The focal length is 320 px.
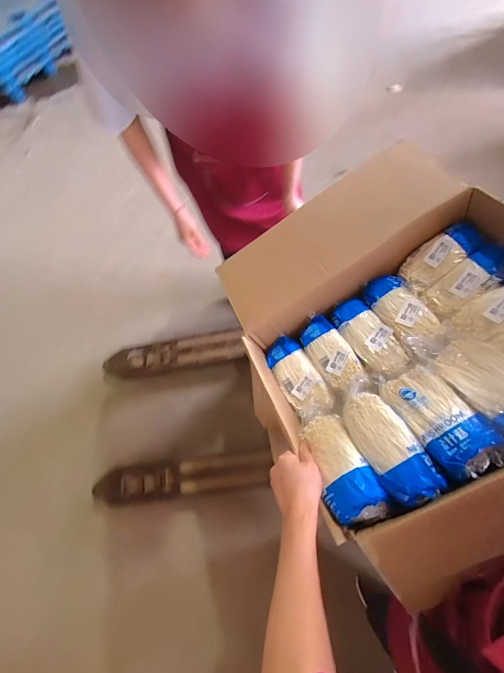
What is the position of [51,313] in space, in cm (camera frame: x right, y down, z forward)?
(-103.6, -11.8, 164.5)

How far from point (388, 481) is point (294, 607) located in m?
0.188

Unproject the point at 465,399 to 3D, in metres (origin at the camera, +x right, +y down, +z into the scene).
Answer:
(0.291, 0.086, 0.433)

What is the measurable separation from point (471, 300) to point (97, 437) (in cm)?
175.3

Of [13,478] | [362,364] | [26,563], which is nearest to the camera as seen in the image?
[362,364]

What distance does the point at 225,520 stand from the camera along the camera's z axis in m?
1.323

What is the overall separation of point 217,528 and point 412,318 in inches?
46.77

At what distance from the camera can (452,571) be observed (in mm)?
426

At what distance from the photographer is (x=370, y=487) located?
42.3 cm

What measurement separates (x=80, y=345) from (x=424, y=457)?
1.717 m

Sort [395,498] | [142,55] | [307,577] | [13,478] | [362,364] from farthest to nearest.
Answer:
[13,478]
[142,55]
[362,364]
[395,498]
[307,577]

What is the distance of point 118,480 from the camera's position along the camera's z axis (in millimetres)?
1252

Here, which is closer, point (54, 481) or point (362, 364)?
point (362, 364)

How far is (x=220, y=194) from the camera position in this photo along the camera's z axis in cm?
98.4

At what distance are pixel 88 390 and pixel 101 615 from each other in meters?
0.989

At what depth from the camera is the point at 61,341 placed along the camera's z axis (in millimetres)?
1682

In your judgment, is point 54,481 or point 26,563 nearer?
point 26,563

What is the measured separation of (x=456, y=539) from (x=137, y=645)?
1.516 metres

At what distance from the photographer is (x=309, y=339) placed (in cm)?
64.0

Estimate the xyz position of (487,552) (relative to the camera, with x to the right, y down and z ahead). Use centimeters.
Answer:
(31.2, 28.5, 42.1)

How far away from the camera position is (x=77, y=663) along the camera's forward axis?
1.260 m

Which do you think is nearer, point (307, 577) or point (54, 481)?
point (307, 577)

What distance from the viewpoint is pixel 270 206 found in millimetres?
994
